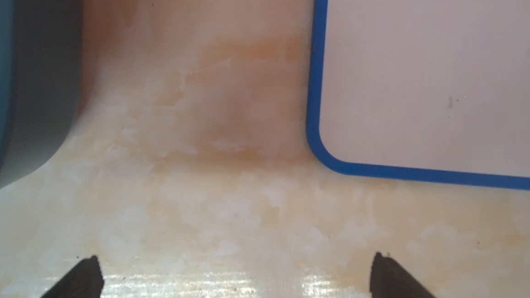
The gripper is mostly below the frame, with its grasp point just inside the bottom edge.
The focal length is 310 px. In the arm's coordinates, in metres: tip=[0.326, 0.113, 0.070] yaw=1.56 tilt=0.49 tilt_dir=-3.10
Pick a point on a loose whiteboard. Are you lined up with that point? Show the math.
Loose whiteboard: pixel (504, 4)
Going straight down, the gripper lands at: (234, 218)
Error right in the picture ≈ 0.131 m
Error up in the picture ≈ 0.099 m
Picture right, in the arm's axes = (cos(yaw), sin(yaw)) = (cos(1.56), sin(1.56)) = (0.011, 1.000)
Picture up, in the arm's axes = (-sin(yaw), cos(yaw)) = (-1.000, 0.011)
Move = error right × picture right + error up × picture up = 0.131 × (0.011, 1.000) + 0.099 × (-1.000, 0.011) = (-0.098, 0.132) m
New position = tip + move = (0.326, 0.113) + (-0.098, 0.132) = (0.228, 0.245) m
Length of the move = √((-0.098)² + 0.132²) = 0.164 m
Lined up (within 0.02 m)? 0.164 ≥ 0.02, so no
